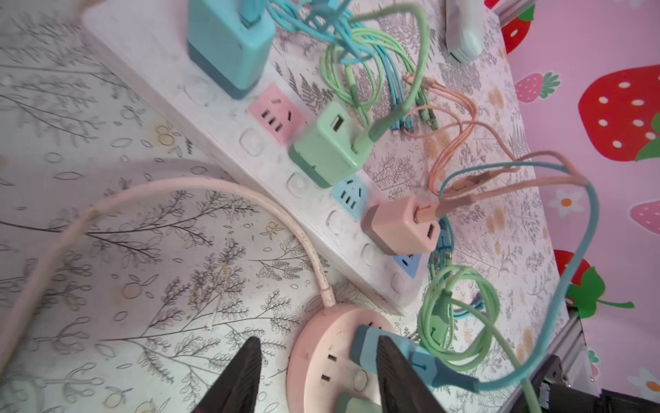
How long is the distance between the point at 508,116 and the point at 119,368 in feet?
2.36

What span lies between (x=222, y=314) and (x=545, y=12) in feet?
2.96

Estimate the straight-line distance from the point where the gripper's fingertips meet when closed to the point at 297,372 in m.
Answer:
0.09

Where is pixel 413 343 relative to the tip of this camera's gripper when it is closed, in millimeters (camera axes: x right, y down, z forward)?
(61, 26, 56)

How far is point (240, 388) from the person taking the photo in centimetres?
7.3

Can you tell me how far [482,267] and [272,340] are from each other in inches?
13.41

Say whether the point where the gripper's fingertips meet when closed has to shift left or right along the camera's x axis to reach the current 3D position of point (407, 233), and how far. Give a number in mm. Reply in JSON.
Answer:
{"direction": "right", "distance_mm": 65}

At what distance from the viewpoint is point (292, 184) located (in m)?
0.17

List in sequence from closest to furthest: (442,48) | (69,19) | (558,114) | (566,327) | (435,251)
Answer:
(69,19), (435,251), (442,48), (566,327), (558,114)

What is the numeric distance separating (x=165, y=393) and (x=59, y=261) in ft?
0.30

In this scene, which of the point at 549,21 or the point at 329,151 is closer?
the point at 329,151

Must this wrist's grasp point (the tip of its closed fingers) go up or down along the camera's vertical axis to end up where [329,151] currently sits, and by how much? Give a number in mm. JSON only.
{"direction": "up", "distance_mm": 89}

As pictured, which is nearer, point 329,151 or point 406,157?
point 329,151

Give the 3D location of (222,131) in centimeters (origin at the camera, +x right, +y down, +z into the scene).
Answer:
(-6.4, -5.2, 15.0)

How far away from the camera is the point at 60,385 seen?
11.8 cm

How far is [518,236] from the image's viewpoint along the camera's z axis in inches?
17.56

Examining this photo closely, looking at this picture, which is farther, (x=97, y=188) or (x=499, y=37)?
(x=499, y=37)

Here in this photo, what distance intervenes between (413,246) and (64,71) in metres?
0.25

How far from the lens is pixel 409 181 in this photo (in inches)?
11.60

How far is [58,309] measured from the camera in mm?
122

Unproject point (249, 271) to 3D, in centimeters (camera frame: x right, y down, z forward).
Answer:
(-5.4, 3.9, 17.6)

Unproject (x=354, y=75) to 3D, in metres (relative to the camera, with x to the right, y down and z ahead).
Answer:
(0.040, -0.155, 0.270)

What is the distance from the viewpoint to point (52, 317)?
0.394ft

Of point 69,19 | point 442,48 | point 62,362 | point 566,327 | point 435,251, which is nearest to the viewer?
point 62,362

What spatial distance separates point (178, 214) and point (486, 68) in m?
0.63

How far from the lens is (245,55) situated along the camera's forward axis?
124 mm

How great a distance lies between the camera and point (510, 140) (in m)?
0.50
